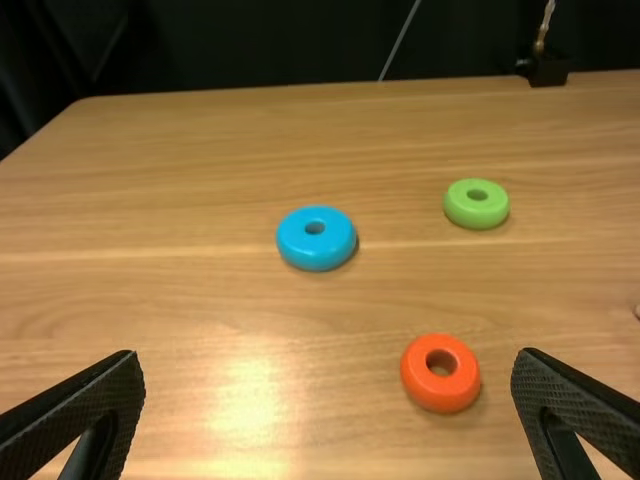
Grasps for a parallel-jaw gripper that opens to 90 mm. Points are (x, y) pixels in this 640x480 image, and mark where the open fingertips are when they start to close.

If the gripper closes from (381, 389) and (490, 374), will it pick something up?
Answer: Yes

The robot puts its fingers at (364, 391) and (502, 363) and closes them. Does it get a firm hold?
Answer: Yes

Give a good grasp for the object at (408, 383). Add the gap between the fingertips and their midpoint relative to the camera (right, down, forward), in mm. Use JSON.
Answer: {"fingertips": [[382, 360], [498, 402]], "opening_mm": 65, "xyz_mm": [64, 80, 218]}

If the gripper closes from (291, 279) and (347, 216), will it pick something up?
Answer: Yes

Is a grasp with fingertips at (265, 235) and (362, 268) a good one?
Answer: Yes

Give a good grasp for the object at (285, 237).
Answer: [[264, 248], [369, 238]]

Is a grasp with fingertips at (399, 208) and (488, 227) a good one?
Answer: No

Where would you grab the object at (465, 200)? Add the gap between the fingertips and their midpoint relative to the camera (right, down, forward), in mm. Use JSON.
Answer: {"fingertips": [[430, 200], [520, 218]], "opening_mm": 73, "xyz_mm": [128, -24, 330]}

